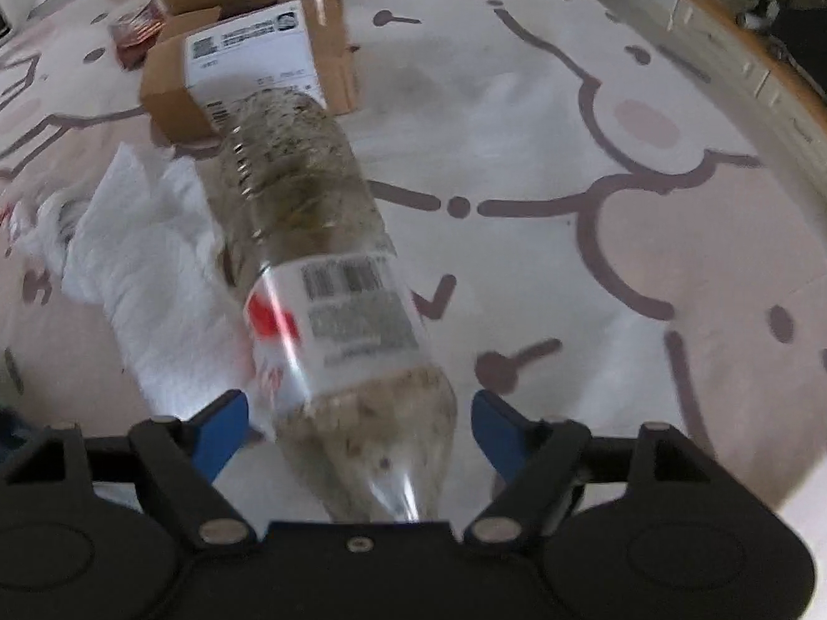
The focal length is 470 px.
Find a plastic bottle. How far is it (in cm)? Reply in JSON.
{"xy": [352, 391], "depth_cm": 14.6}
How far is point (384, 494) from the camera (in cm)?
13.2
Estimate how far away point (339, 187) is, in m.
0.191
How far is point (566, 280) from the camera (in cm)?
22.5
